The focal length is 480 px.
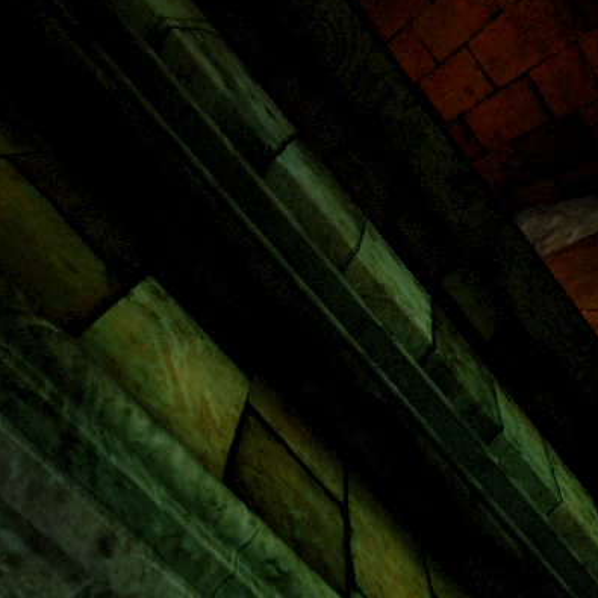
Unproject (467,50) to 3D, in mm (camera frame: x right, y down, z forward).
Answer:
(1825, -2749, 6036)

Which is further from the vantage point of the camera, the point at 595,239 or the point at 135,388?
the point at 595,239

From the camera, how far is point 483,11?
564 centimetres

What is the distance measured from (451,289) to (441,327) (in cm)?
133

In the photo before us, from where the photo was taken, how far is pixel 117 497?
0.69 metres

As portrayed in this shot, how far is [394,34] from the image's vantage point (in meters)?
6.45

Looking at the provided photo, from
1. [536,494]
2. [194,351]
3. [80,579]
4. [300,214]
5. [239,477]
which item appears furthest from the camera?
[536,494]

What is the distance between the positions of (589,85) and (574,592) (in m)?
5.28

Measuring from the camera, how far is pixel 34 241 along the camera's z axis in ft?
3.02

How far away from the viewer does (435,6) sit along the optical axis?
5921 millimetres

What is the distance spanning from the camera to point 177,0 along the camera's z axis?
1.44 m

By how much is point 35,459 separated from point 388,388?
1.08 m

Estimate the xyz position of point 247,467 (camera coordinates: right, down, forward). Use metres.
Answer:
(-0.12, 0.37, 1.03)

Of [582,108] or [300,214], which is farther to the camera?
[582,108]

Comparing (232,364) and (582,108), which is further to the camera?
(582,108)

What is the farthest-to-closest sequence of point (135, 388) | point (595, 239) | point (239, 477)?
point (595, 239) → point (239, 477) → point (135, 388)

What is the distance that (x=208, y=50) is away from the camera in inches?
55.0

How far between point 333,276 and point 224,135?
49cm

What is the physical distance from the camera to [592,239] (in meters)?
5.73

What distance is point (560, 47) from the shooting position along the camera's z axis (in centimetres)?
543

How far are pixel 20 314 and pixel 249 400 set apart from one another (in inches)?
26.3

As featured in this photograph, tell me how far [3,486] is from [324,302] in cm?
101

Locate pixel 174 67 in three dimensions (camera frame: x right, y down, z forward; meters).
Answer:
(-0.33, -0.60, 1.29)
